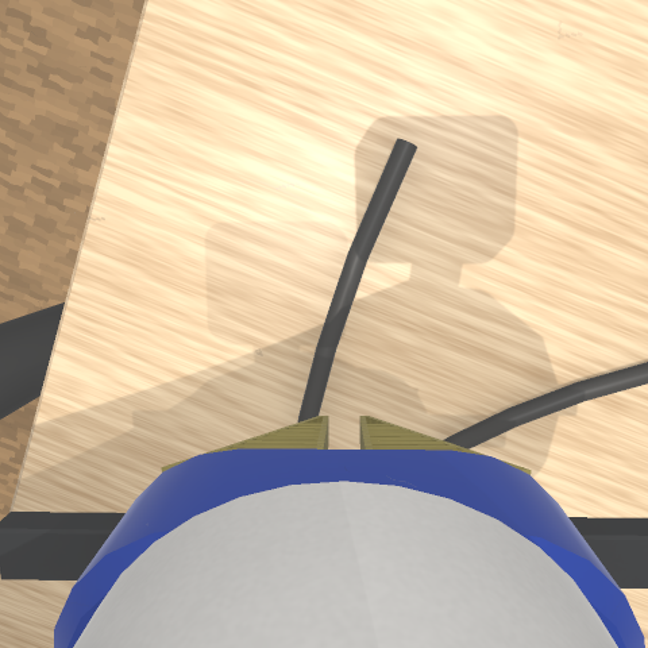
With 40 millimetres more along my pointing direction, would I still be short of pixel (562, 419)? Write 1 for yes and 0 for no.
0

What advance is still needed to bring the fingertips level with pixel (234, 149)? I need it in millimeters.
Measured along the approach axis, the fingertips are short of pixel (234, 149) by 29 millimetres.

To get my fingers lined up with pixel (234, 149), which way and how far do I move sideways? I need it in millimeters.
The left-right offset of pixel (234, 149) with respect to the end effector is 34 millimetres to the left.

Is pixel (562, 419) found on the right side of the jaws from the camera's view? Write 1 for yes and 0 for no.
1

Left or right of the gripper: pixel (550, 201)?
To line up with pixel (550, 201), the gripper must shift right.

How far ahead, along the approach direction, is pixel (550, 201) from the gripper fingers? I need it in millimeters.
Moving straight along its axis, the tool tip reaches the level of pixel (550, 201) after 25 millimetres.

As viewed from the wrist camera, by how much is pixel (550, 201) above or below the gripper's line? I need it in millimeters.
The TCP, moving up or down in the tool frame to center on pixel (550, 201), needs to go 61 millimetres up.

